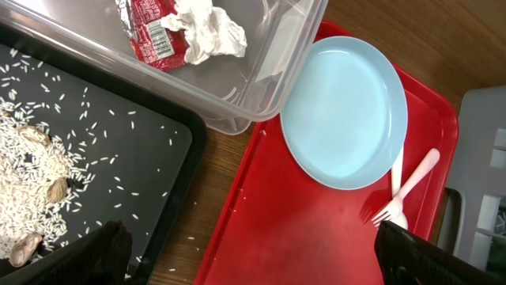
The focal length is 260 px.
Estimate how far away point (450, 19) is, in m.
0.402
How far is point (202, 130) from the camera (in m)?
0.245
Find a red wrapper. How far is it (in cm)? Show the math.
Pixel: (160, 47)
Opposite edges: (137, 35), (182, 35)
Size in the image = 182 - 137 = 45 px
Actual size: about 4.1 cm
Depth = focal length * actual size / size in the image = 260 * 4.1 / 45 = 23.7 cm
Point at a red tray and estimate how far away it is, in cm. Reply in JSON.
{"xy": [294, 236], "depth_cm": 30.6}
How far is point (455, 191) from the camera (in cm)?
37.5
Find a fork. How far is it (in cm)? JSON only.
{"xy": [390, 212], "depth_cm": 32.8}
